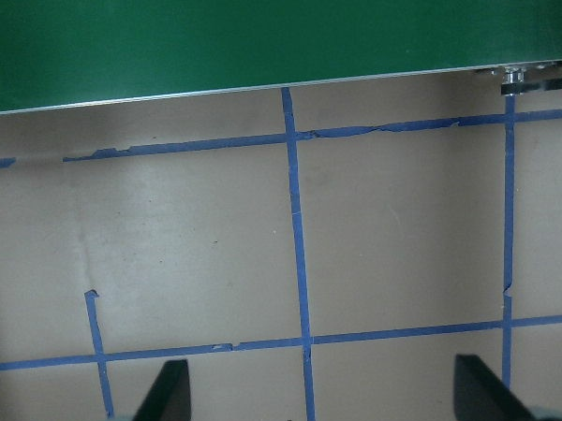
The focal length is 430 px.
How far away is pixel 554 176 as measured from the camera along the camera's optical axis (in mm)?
480

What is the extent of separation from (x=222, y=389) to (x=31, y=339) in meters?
0.235

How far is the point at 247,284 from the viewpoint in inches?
19.91

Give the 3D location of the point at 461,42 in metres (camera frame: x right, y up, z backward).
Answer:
(0.161, 0.150, -0.383)

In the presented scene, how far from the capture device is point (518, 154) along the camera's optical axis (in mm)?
476

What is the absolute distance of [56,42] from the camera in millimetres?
386

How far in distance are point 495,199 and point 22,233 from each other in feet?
1.759

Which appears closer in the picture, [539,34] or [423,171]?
[539,34]

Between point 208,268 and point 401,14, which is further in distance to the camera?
point 208,268

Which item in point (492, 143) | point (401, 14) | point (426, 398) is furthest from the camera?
point (426, 398)

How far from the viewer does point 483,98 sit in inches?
18.31

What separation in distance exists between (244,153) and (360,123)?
130mm

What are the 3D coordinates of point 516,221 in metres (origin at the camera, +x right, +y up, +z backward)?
(0.269, -0.012, -0.490)

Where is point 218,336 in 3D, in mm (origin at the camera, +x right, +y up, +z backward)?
(-74, -150, -518)

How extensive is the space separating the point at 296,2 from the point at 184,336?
0.383m

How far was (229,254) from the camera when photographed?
49.9 centimetres

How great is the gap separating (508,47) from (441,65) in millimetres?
62

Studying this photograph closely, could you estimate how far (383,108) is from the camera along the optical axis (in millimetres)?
468

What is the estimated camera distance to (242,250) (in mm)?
498

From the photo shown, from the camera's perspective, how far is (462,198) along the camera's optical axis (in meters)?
0.485

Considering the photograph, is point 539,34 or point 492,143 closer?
point 539,34

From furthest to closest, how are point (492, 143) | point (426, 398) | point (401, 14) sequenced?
point (426, 398) > point (492, 143) > point (401, 14)

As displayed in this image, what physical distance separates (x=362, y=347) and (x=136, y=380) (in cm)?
27.6
